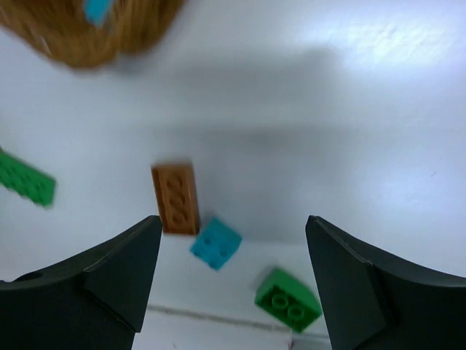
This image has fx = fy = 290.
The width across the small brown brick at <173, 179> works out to 34 millimeters.
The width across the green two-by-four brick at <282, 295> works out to 37 millimeters.
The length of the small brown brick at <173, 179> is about 62 millimeters.
